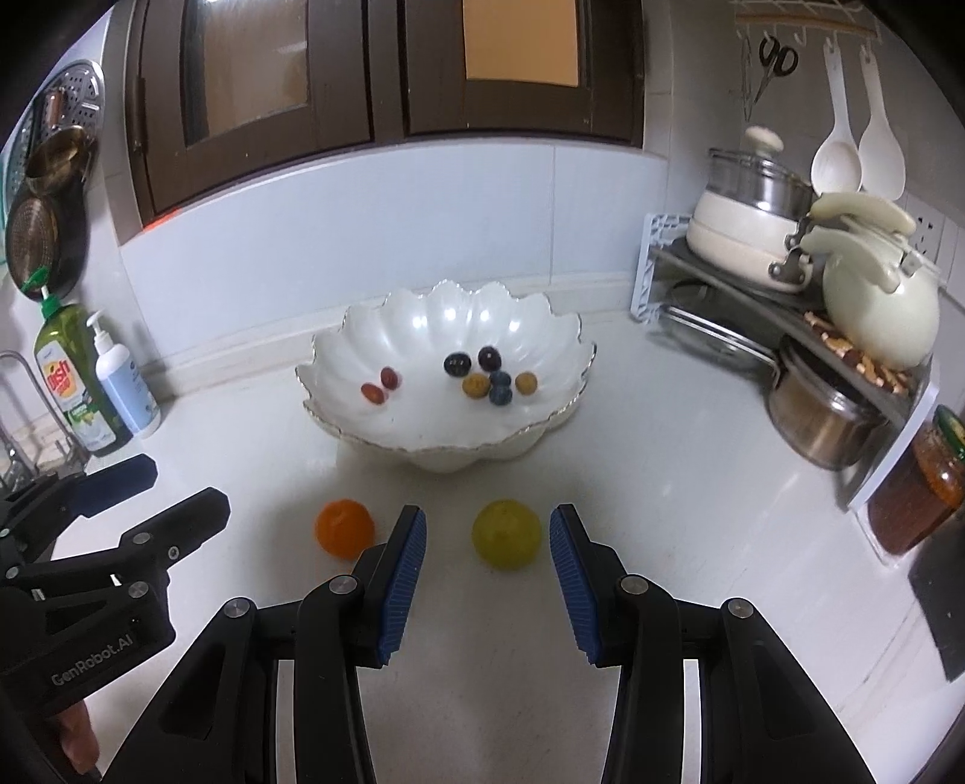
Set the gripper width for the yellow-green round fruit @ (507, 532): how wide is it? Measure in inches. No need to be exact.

Around 2 in, I'd say.

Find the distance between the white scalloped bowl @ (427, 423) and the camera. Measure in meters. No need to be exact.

Estimated at 0.35 m.

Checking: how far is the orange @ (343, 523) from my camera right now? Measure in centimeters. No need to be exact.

24 cm from the camera.

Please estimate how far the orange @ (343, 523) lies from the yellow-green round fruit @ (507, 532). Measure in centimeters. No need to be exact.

The distance is about 11 cm.

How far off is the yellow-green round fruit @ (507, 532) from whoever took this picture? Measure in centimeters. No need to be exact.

Around 23 cm.

